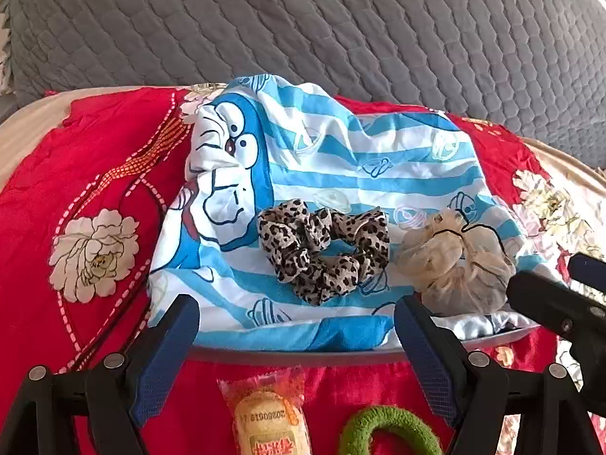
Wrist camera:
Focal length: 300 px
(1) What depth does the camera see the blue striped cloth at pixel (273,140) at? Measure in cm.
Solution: 28.5 centimetres
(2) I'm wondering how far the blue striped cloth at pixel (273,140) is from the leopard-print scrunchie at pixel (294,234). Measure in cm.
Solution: 11.6 centimetres
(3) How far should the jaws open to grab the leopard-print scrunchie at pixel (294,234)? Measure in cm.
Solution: 6.3 centimetres
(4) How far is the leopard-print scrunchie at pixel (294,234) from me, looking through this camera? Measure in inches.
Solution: 8.4 inches
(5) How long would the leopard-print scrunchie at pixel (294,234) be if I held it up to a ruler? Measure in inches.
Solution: 3.5 inches
